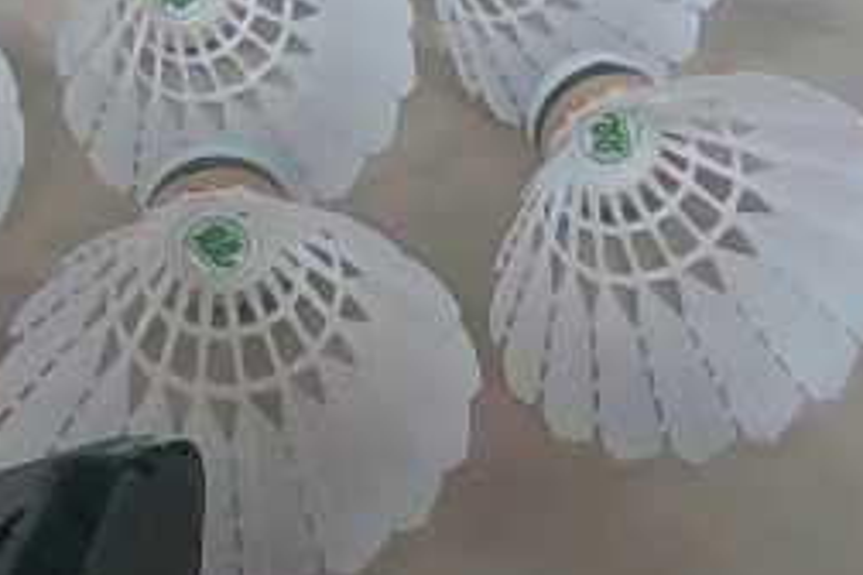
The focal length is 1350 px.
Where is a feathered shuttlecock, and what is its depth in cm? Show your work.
Pixel: (248, 323)
Edges: (69, 261), (427, 508)
Apparent span = √((427 - 69)² + (508 - 261)²) = 435 px
Actual span ≈ 6.0 cm
Depth = focal length × actual span / apparent span = 1350 × 6.0 / 435 = 18.6 cm
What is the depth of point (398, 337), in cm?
19.1
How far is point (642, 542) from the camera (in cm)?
19.1
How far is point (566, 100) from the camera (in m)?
0.237
